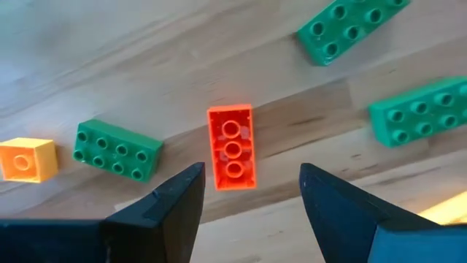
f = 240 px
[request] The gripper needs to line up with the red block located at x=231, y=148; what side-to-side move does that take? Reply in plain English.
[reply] 1.3 cm left to line up with the red block located at x=231, y=148.
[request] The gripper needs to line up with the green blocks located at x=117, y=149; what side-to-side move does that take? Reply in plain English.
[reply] 10.1 cm left to line up with the green blocks located at x=117, y=149.
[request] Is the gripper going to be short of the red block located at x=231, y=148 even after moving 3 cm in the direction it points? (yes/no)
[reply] yes
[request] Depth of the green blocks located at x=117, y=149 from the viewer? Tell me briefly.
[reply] Roughly 18.1 cm from the viewpoint.
